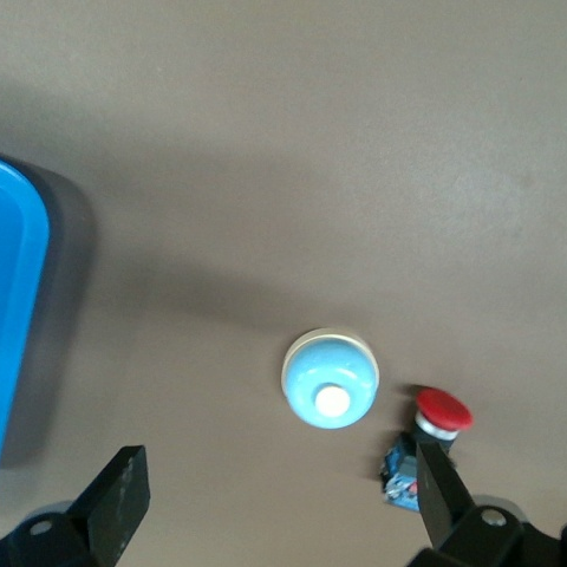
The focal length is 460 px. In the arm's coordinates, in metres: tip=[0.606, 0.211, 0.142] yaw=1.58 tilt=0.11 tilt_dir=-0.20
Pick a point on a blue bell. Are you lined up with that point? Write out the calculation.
Blue bell: at (332, 379)
Going straight down, the gripper lands at: (298, 327)
Offset right in the image ≈ 0.021 m
Offset up in the image ≈ -0.021 m
Image right, in the arm's axes = (cos(yaw), sin(yaw)) = (cos(1.58), sin(1.58)) = (-0.009, 1.000)
Image up, in the arm's axes = (-sin(yaw), cos(yaw)) = (-1.000, -0.009)
Move = offset right × image right + offset up × image up = 0.021 × (-0.009, 1.000) + (-0.021) × (-1.000, -0.009) = (0.021, 0.021) m
New position = tip + move = (0.606, 0.211) + (0.021, 0.021) = (0.627, 0.232) m
Length of the move = √(0.021² + 0.021²) = 0.030 m
Lined up (within 0.02 m)? 0.030 ≥ 0.02, so no
